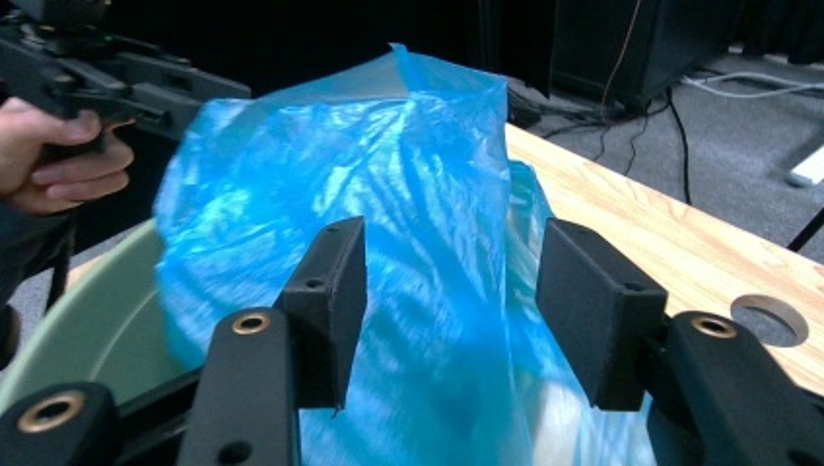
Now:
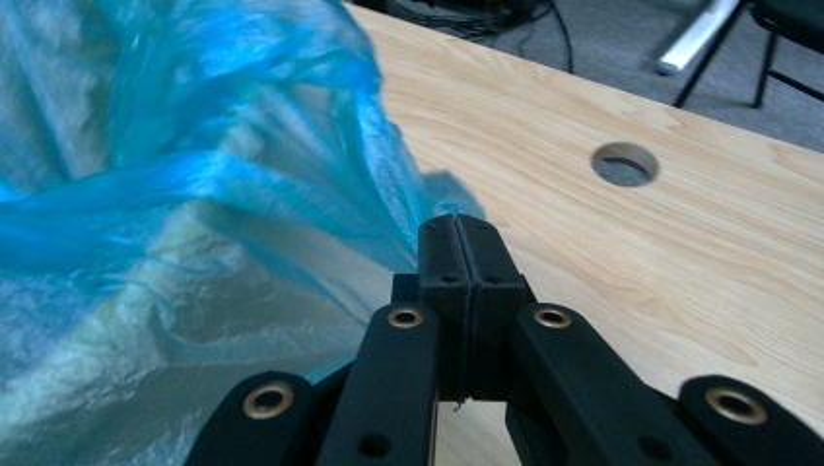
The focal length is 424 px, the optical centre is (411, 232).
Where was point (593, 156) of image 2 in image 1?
[732, 304]
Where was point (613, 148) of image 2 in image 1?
[754, 299]
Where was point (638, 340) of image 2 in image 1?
out of view
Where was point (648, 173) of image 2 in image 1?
[795, 333]
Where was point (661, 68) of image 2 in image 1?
[793, 180]
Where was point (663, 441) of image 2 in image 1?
on the gripper
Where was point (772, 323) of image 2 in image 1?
out of view
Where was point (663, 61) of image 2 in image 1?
[795, 172]
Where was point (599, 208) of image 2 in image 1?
hidden
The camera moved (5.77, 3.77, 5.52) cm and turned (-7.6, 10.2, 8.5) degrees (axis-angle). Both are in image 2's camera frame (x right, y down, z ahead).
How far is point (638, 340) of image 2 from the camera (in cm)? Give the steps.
In image 1: out of view, so can't triangulate
Depth by eye ≈ 24.9 cm
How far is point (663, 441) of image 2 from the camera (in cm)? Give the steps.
In image 1: it moves with the camera, so can't triangulate
Depth by eye ≈ 4.7 cm
